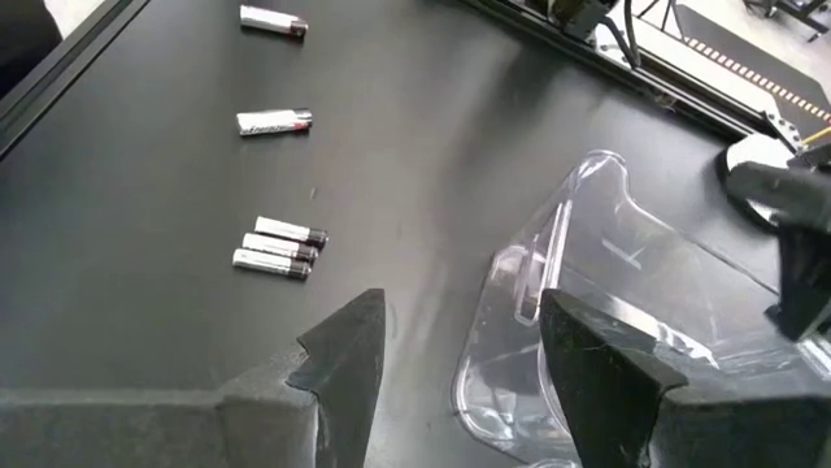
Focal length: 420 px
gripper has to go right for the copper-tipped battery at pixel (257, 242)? nope
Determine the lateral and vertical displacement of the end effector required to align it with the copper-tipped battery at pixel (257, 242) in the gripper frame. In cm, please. left by 11.1 centimetres / down by 3.8 centimetres
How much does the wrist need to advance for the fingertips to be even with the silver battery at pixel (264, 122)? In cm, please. approx. 20.3 centimetres
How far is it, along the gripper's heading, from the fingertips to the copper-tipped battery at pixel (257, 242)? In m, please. approx. 0.142 metres
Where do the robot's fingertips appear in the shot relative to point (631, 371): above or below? above
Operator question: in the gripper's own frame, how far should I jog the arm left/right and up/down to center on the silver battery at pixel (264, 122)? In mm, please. left by 120 millimetres / up by 27 millimetres
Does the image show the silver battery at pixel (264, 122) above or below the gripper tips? above
